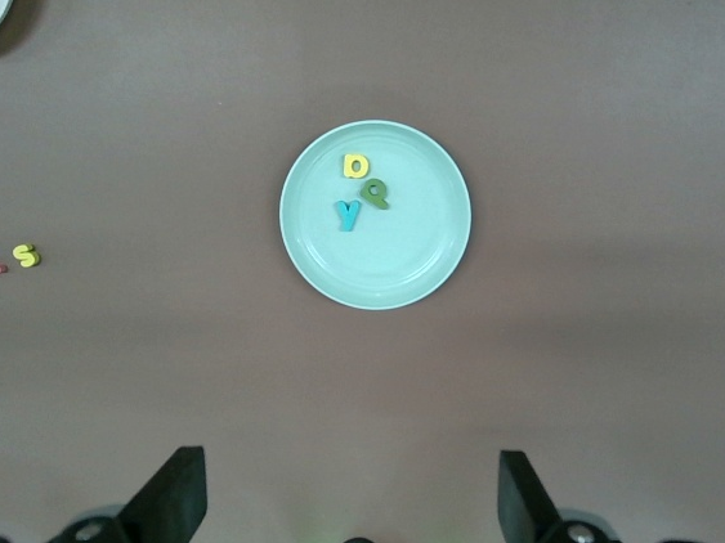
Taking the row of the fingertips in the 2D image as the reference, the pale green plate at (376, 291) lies above it.
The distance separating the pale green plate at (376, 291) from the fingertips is 39.6 centimeters.
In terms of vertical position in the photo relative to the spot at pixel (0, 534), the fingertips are further up.
